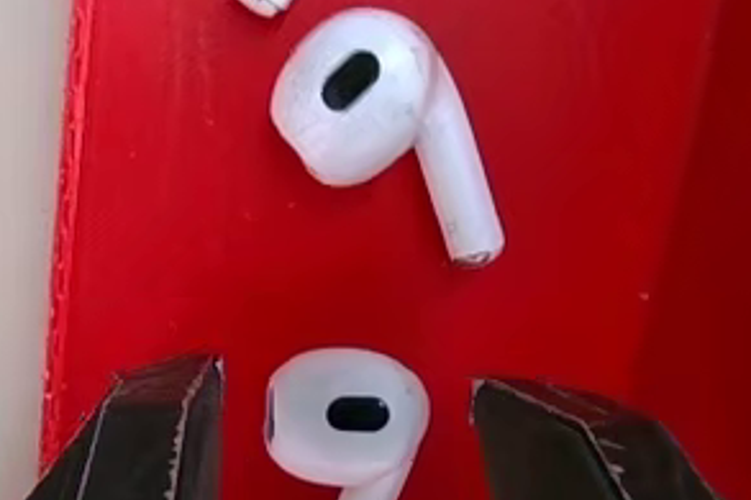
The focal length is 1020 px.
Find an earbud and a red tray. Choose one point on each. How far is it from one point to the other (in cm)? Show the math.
Earbud: at (367, 93), depth: about 10.0 cm
Red tray: at (685, 70), depth: about 11.5 cm
Gap across the image: about 3.8 cm
Depth gap = 11.5 - 10.0 = 1.5 cm
Distance = sqrt(gap across the image^2 + depth gap^2) = sqrt(3.8^2 + 1.5^2) = 4.1 cm
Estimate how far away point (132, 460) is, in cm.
7.5
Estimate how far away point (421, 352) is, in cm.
12.0
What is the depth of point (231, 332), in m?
0.12
